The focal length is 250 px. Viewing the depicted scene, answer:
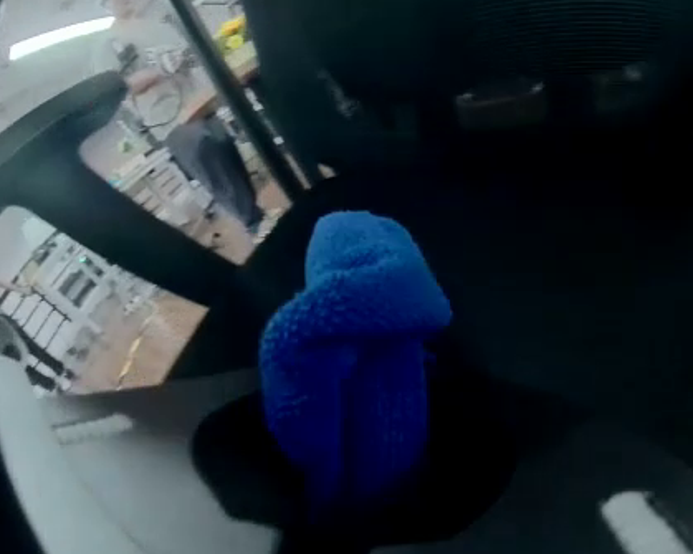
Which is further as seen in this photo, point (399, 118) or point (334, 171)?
point (334, 171)

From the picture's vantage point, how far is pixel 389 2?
11.7cm

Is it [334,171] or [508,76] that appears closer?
[508,76]

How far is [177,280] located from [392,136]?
25.6 centimetres

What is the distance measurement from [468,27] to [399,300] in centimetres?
20.1

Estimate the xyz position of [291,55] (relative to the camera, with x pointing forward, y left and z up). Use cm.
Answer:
(17.8, 5.6, 20.5)

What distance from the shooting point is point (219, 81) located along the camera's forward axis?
12.77 inches

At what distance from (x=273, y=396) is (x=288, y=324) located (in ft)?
0.072

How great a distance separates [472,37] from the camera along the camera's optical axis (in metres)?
0.118

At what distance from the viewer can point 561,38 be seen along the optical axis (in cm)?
8.8

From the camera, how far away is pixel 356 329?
0.064 metres

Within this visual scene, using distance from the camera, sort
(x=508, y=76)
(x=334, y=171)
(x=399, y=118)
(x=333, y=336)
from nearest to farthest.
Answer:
(x=333, y=336)
(x=508, y=76)
(x=399, y=118)
(x=334, y=171)

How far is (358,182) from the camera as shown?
257 millimetres

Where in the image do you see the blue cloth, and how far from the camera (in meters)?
[353, 331], 0.064 meters

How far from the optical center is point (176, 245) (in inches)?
8.66

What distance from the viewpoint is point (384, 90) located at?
18.1 centimetres

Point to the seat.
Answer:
(654,290)

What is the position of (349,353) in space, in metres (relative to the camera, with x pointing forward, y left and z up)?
(0.067, -0.001, -0.020)

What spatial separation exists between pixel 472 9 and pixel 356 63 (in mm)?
105
